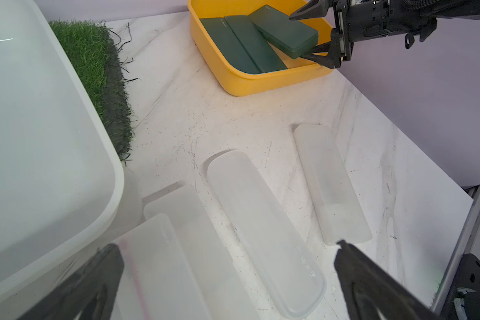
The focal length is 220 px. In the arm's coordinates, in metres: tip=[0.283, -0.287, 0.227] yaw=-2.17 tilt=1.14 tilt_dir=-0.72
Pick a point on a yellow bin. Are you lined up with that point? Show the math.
Yellow bin: at (241, 84)
Going straight down, the gripper lands at: (192, 287)
Gap right in the image ≈ 0.054 m
Gap up in the image ≈ 0.285 m
Image right, in the arm's axes = (cos(yaw), sin(yaw)) = (cos(-2.17), sin(-2.17)) = (-0.564, -0.826)
Image up, in the arm's axes = (-sin(yaw), cos(yaw)) = (0.826, -0.564)
Move = gap right * image right + gap up * image up = 0.054 * (-0.564, -0.826) + 0.285 * (0.826, -0.564) = (0.205, -0.205) m
New position = tip + move = (0.283, -0.287) + (0.205, -0.205) = (0.488, -0.492) m
Length of the move = sqrt(0.205^2 + (-0.205)^2) = 0.290 m
Lined up (within 0.02 m)? 0.290 >= 0.02, so no
